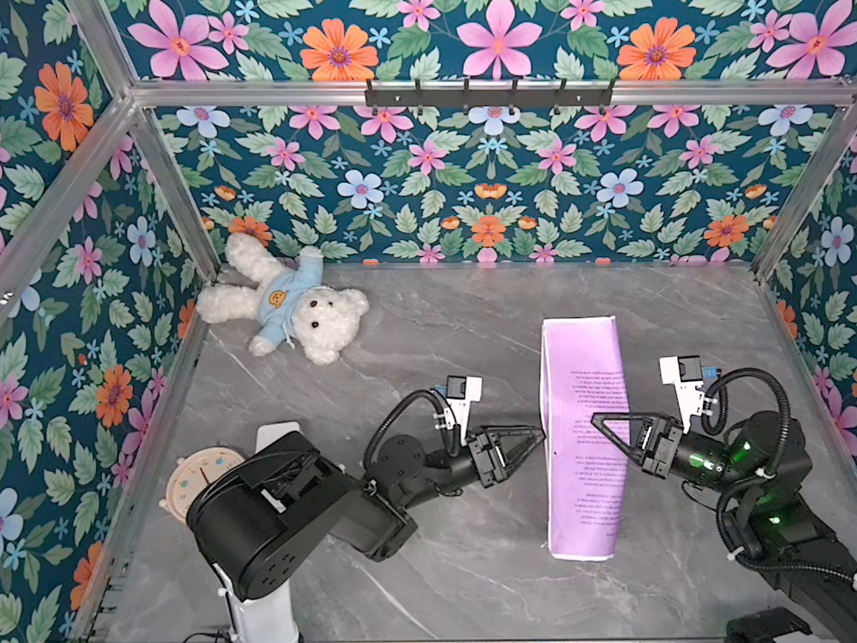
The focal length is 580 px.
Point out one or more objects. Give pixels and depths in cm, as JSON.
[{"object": "black hook rail on frame", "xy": [515, 96], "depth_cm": 92.6}, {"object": "white teddy bear blue shirt", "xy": [288, 301], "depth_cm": 105.3}]
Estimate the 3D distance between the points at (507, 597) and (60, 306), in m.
0.760
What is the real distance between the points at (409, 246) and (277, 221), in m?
0.269
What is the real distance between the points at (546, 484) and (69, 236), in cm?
75.8
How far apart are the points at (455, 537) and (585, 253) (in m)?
0.658
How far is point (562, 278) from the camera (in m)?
1.218
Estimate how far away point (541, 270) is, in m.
1.229
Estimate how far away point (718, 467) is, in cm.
65.1
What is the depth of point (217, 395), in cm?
103.3
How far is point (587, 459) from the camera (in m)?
0.714
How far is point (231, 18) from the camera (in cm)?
86.6
